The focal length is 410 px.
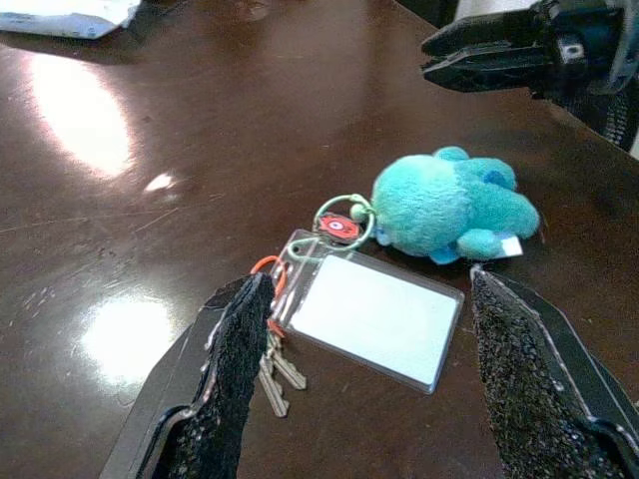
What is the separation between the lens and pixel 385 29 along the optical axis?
41.7cm

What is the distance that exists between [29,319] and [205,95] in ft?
0.725

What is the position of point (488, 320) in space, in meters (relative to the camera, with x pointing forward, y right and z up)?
(0.100, 0.041, -0.020)

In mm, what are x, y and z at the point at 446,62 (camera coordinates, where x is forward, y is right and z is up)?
(255, 78, 111)

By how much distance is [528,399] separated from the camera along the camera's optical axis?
77 millimetres

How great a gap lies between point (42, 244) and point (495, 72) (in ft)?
0.978

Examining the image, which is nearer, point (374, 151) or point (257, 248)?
point (257, 248)

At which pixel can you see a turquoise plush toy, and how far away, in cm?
(453, 204), 22.2 cm

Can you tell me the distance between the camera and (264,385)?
19.8cm

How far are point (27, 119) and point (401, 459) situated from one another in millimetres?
381

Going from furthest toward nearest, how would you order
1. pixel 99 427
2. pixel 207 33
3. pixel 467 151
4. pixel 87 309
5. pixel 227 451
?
pixel 207 33
pixel 467 151
pixel 87 309
pixel 99 427
pixel 227 451

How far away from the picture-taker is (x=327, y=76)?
365mm

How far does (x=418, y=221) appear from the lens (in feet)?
0.740

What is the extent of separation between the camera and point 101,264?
0.794ft

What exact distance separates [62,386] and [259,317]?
0.155 meters

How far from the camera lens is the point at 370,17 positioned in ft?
1.425

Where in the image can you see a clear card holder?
[374, 321]

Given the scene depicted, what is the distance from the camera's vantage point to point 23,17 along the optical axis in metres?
0.388

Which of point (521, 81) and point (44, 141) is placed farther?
point (44, 141)
